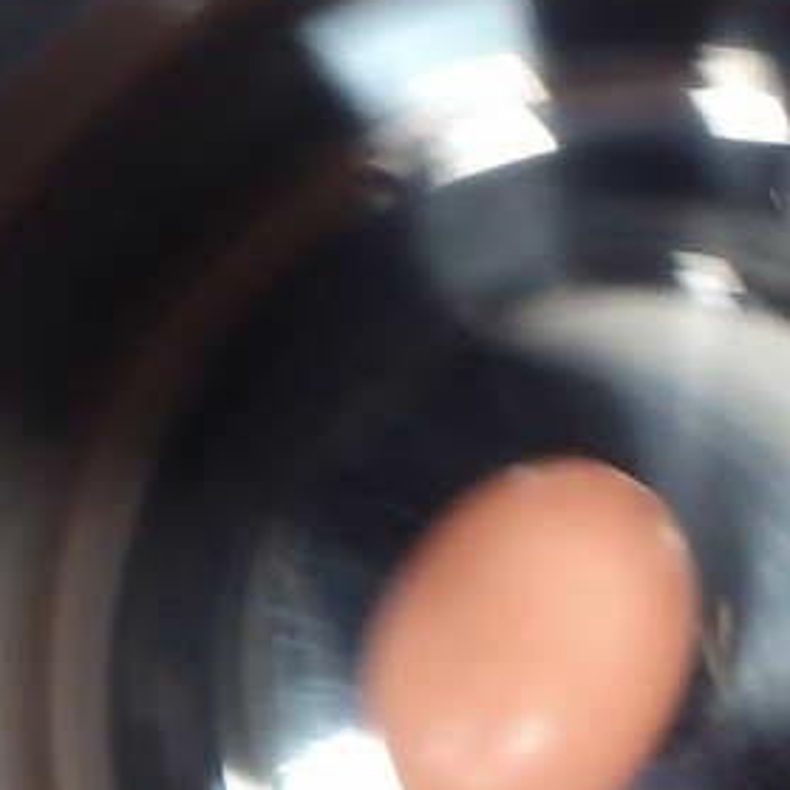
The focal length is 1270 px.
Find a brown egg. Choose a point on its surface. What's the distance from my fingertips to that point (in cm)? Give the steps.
Where the fingertips would meet: pixel (406, 610), depth ≈ 13.4 cm
Brown egg: pixel (533, 638), depth ≈ 17.1 cm
Forward = object depth - fingertip depth = 17.1 - 13.4 = 3.7 cm
Right of the fingertips ≈ 1.7 cm
Down from the fingertips ≈ 1.1 cm
Distance = √(forward² + right² + down²) = √(3.7² + 1.7² + 1.1²) = 4.2 cm
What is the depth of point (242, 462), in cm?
22.8
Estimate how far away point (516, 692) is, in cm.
17.0
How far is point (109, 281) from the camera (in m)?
0.202
